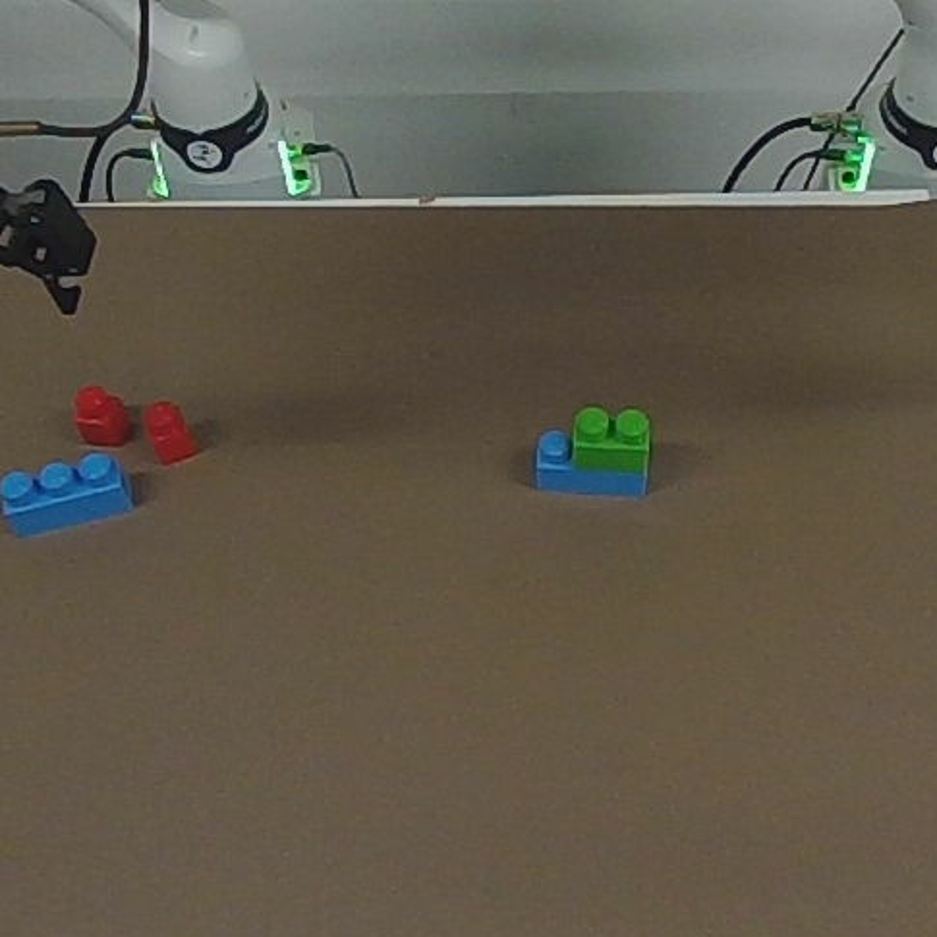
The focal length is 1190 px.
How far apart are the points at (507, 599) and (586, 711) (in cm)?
11.5
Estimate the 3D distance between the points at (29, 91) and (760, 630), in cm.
151.6
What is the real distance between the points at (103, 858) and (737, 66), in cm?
148.3
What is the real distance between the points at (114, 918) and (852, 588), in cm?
61.1
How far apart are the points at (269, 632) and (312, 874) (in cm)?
19.8
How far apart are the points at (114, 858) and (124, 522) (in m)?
0.286
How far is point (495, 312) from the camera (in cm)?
116.2
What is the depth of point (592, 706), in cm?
92.3
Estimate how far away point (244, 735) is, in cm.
90.3
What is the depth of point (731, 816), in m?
0.877
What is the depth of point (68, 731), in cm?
90.3
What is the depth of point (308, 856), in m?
0.856
